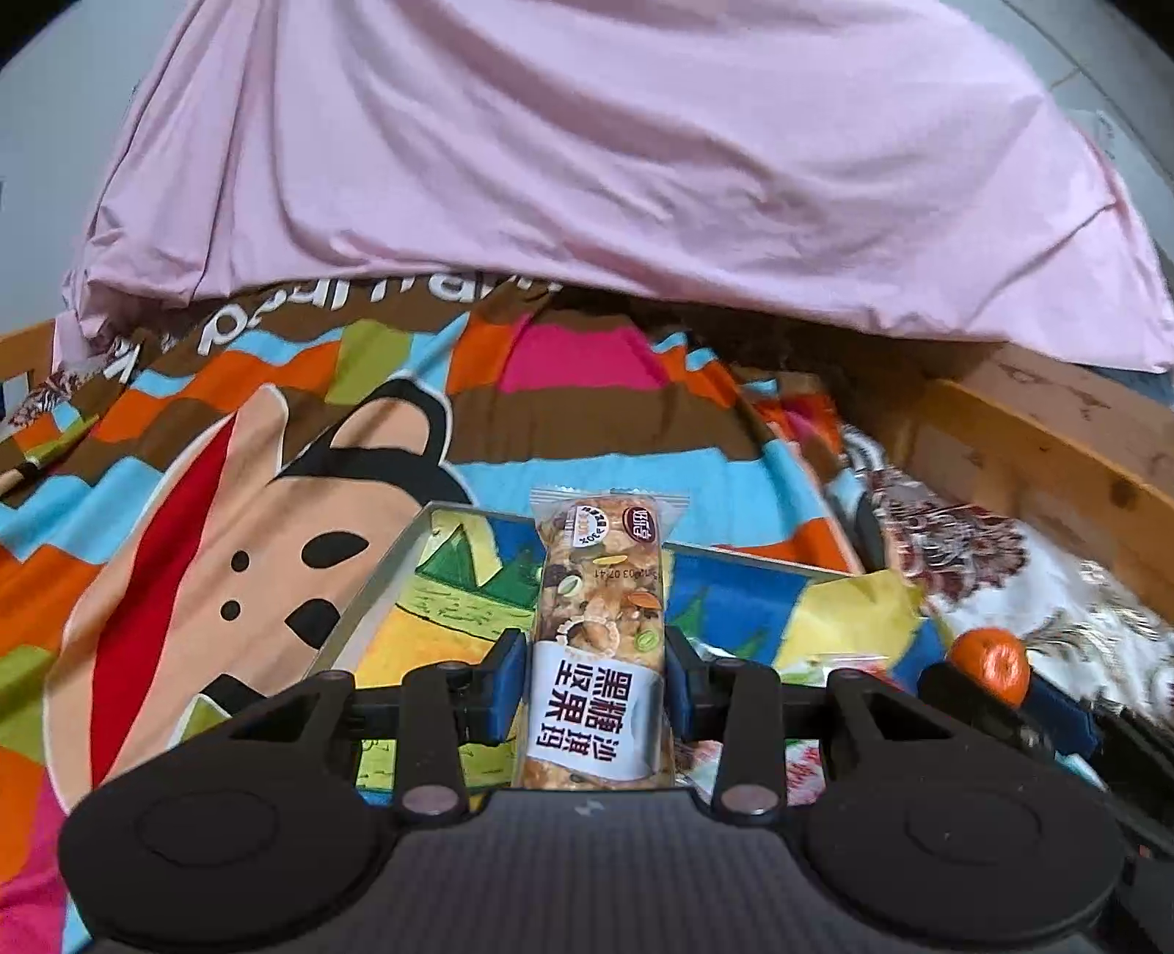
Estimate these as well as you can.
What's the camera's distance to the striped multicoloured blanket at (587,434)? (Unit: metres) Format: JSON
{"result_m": 0.433}
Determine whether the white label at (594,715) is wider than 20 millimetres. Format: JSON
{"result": true}
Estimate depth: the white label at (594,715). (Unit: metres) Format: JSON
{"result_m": 0.118}
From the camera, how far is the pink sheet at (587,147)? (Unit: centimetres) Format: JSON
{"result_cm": 47.8}
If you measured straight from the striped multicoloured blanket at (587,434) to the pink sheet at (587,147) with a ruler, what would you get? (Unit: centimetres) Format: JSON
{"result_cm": 32.1}
